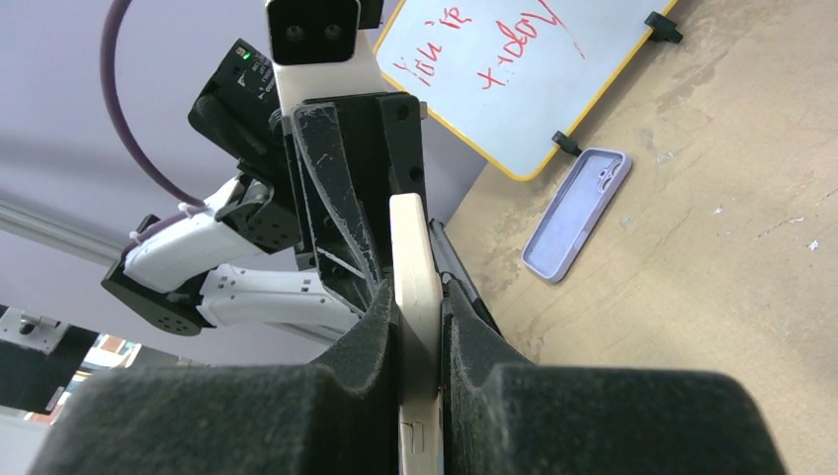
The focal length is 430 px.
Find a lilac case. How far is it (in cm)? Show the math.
Location: (601, 168)
Edge pixels: (536, 273), (611, 151)
Size in pixels = √((611 - 536)² + (273 - 151)²) = 143 px
Physical size ≈ 15.3 cm
Distance = focal length · physical size / size in pixels = 430 · 15.3 / 143 = 46.0 cm
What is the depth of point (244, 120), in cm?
27.5
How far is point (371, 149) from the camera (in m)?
0.23
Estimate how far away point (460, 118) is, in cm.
54.6
